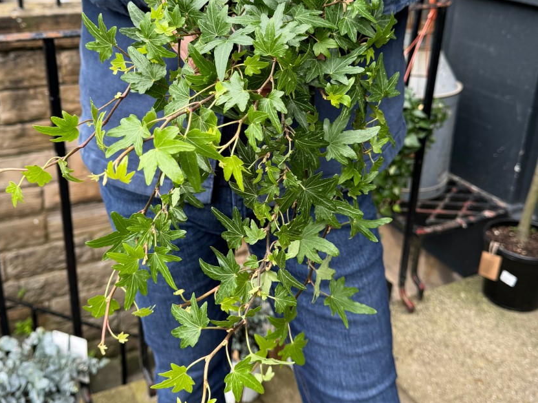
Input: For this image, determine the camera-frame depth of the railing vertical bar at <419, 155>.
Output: Depth: 2.48 meters.
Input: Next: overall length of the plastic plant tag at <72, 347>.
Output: Maybe 0.14 meters.
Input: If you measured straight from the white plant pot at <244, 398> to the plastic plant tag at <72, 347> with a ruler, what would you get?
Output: ~0.43 meters
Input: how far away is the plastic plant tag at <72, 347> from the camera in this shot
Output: I'd estimate 2.20 meters.
